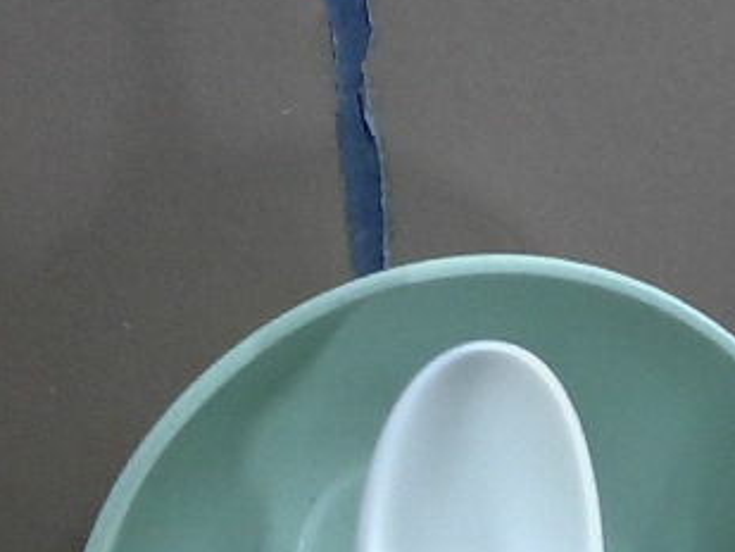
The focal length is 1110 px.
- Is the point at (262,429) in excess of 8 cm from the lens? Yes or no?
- Yes.
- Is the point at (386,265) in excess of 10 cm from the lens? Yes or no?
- Yes.
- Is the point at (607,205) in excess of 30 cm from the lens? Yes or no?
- No.
